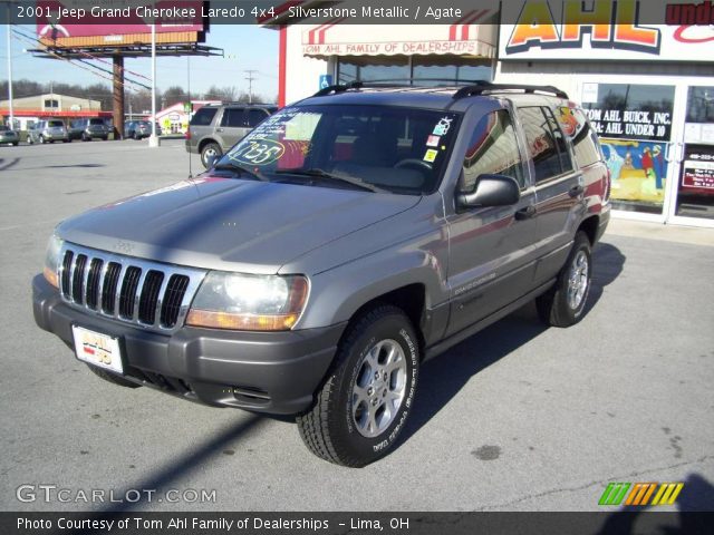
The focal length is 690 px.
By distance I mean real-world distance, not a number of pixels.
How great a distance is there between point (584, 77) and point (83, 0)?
162 feet

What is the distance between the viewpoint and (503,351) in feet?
17.2

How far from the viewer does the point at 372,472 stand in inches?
135

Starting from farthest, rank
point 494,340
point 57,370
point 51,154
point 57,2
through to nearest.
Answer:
point 57,2 > point 51,154 > point 494,340 > point 57,370

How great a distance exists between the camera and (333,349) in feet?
10.0

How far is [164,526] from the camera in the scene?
296 cm

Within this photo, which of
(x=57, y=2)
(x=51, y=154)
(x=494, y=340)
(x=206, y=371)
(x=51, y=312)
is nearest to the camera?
(x=206, y=371)

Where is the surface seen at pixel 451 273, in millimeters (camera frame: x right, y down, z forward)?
(528, 34, 3848)

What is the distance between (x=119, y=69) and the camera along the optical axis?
5084 cm

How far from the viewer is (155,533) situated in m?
2.91

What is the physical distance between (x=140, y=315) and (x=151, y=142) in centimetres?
3254

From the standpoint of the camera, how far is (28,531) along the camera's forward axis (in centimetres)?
290

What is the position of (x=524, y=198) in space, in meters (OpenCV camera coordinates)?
(1.13, -0.46, 4.63)

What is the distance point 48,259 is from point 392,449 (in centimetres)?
215

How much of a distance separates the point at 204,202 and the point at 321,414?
1350 millimetres

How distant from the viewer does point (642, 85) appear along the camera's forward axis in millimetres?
11148

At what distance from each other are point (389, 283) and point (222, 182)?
1.45 meters

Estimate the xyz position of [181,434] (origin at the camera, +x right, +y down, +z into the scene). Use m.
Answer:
(-0.96, 0.91, 3.74)

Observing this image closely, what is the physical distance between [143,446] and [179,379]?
714 millimetres

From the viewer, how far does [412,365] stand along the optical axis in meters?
3.66

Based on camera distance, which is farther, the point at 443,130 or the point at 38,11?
the point at 38,11

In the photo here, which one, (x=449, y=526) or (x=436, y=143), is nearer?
(x=449, y=526)

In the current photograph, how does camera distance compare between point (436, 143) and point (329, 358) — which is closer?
point (329, 358)
